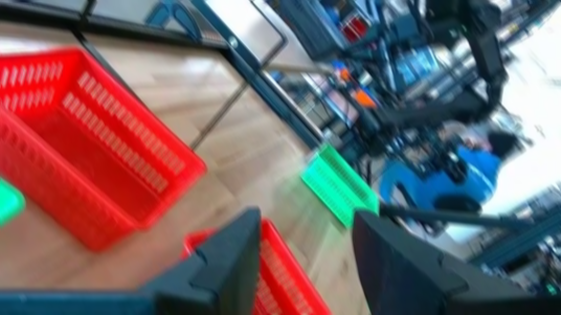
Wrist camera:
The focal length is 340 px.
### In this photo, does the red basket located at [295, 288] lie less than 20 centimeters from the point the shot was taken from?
no

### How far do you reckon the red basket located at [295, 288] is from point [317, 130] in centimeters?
57.9 centimeters

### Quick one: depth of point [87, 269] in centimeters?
22.7 centimeters

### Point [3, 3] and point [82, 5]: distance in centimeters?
10.1 centimeters

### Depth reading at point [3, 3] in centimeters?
32.8 centimeters

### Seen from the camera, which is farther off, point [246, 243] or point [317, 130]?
point [317, 130]

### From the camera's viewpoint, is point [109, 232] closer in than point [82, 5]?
yes

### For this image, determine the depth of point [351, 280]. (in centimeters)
48.8 centimeters

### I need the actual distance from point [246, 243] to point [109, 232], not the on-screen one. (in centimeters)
17.9 centimeters

